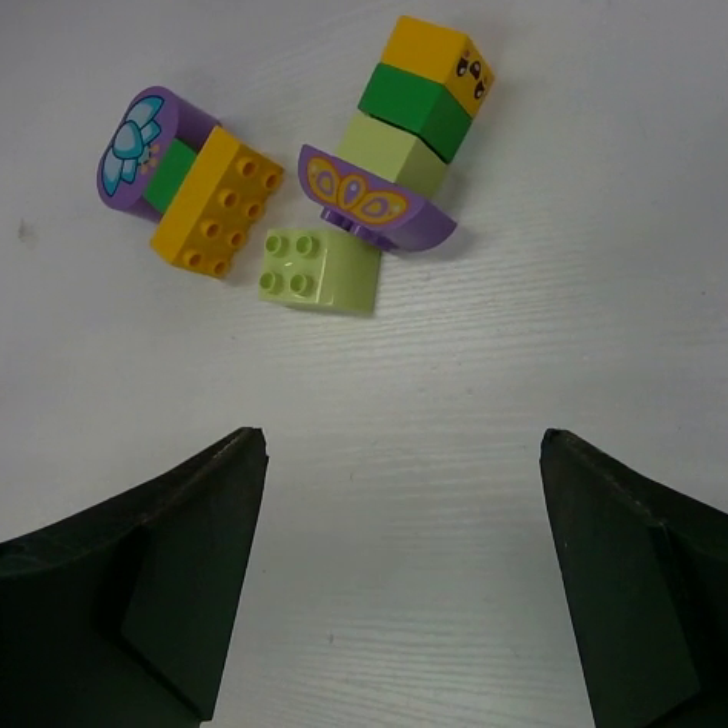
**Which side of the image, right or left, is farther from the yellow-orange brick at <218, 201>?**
right

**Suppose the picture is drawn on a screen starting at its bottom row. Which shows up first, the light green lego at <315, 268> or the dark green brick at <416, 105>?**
the light green lego

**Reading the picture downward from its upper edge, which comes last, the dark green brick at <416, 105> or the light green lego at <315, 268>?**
the light green lego

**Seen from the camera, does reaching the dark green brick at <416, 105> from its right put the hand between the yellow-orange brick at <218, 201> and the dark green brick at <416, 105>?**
no

